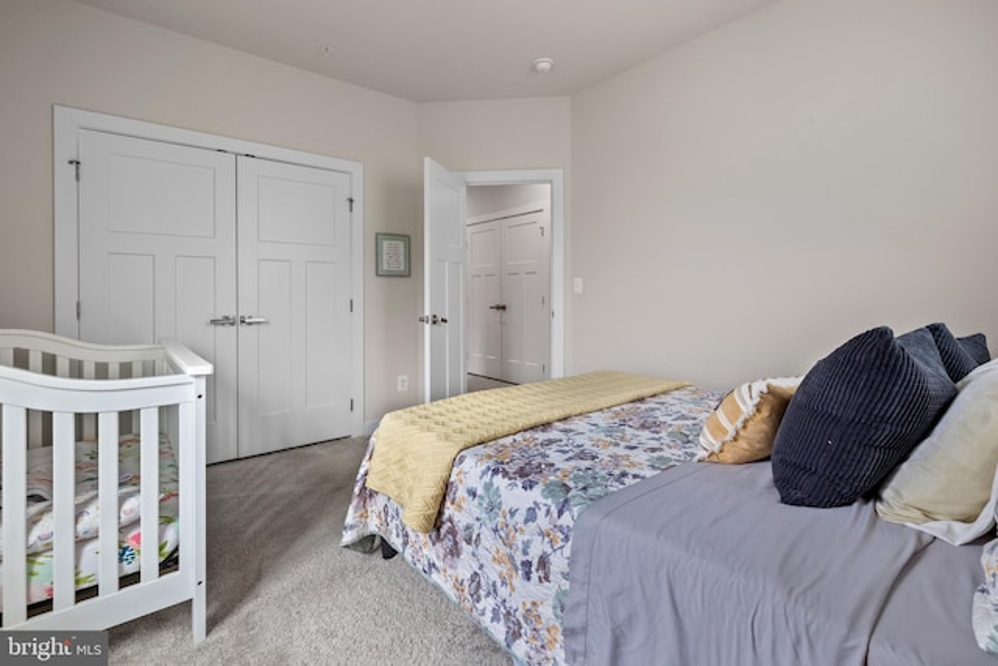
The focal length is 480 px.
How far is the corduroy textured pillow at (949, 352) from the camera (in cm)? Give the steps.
Opposite edges: (930, 324), (961, 380)
Physical span ≈ 18.1 cm
Span in pixels = √((961 - 930)² + (380 - 324)²) = 64 px
Distance from the camera = focal length · physical span / span in pixels = 480 · 18.1 / 64 = 135.8 cm
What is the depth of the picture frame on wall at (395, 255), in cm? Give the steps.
Opposite edges: (393, 233), (393, 277)
Physical span ≈ 33.8 cm
Span in pixels = 277 - 233 = 44 px
Distance from the camera = focal length · physical span / span in pixels = 480 · 33.8 / 44 = 368.7 cm
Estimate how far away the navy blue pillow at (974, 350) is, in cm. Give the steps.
Opposite edges: (968, 335), (989, 361)
Physical span ≈ 10.7 cm
Span in pixels = √((989 - 968)² + (361 - 335)²) = 33 px
Distance from the camera = focal length · physical span / span in pixels = 480 · 10.7 / 33 = 155.6 cm
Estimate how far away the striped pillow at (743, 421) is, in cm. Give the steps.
Opposite edges: (698, 458), (802, 378)
Physical span ≈ 35.6 cm
Span in pixels = √((802 - 698)² + (458 - 378)²) = 131 px
Distance from the camera = focal length · physical span / span in pixels = 480 · 35.6 / 131 = 130.4 cm
